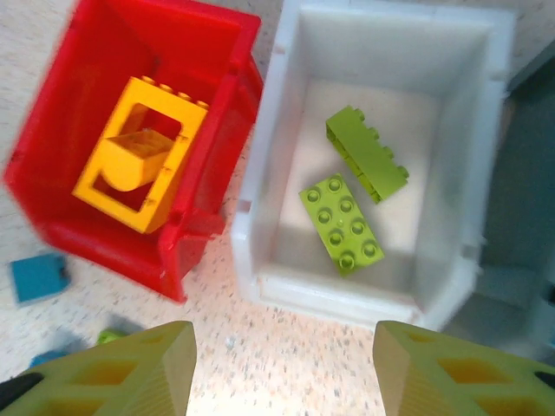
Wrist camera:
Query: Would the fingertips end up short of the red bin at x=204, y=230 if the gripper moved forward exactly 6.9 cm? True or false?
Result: true
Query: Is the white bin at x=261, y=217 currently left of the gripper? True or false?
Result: true
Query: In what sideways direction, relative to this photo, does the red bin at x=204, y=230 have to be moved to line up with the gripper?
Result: right
